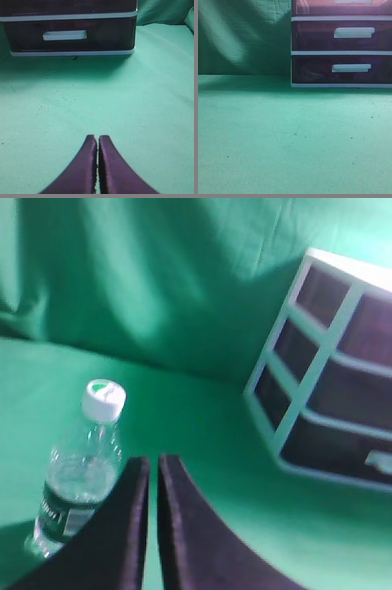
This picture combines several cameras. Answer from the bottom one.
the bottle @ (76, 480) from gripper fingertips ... 22.6 centimeters.
